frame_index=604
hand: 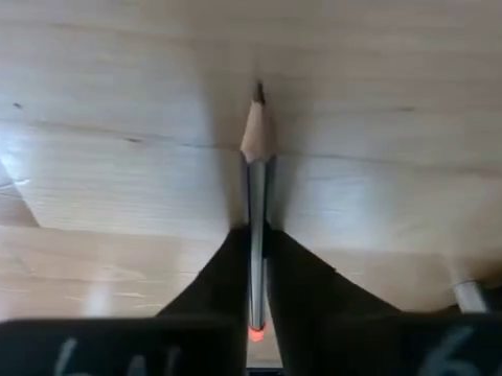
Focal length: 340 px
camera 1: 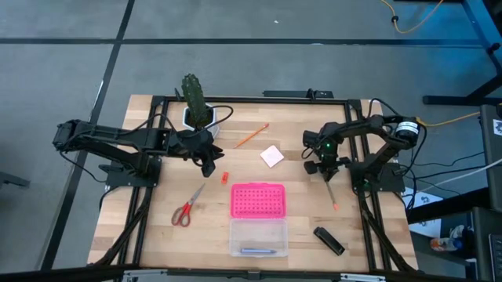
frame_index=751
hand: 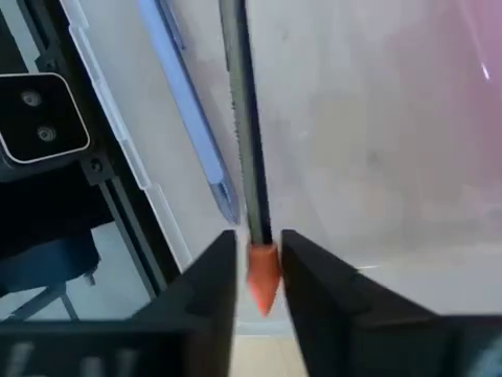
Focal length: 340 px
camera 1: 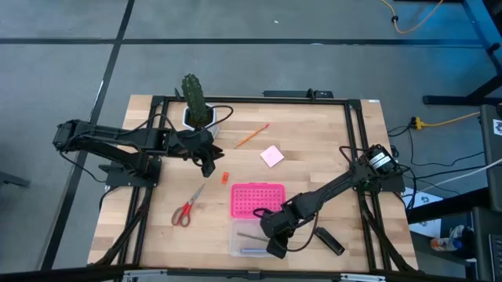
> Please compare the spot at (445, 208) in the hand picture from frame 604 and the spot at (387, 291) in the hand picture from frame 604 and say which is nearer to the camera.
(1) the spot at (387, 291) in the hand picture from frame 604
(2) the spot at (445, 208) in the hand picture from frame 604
(2)
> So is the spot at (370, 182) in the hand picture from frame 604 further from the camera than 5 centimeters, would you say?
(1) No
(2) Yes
(2)
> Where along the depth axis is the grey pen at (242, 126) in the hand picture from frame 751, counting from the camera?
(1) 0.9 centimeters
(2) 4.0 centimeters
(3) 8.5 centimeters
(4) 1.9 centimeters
(3)
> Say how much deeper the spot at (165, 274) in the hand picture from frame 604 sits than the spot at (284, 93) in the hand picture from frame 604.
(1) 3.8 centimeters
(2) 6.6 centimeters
(2)
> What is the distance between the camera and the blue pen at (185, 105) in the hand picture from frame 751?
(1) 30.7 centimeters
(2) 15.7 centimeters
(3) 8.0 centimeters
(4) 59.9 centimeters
(2)
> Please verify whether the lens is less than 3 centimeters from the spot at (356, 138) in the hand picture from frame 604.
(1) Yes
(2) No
(2)
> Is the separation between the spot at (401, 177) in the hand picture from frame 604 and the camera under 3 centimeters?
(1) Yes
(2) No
(2)
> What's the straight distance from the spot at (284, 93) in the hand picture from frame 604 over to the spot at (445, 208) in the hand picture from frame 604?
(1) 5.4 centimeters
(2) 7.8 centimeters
(1)
